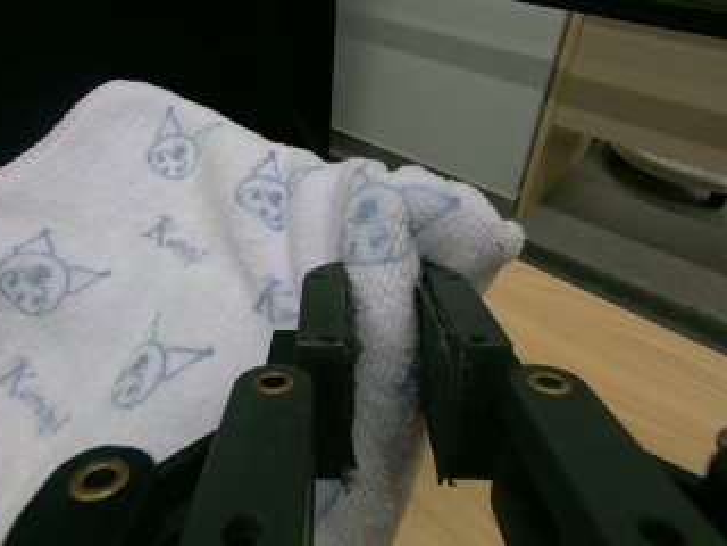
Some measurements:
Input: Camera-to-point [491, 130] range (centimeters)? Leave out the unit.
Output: 142.2
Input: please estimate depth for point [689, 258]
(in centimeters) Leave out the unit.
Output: 142.5
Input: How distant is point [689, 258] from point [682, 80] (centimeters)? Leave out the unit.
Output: 52.7
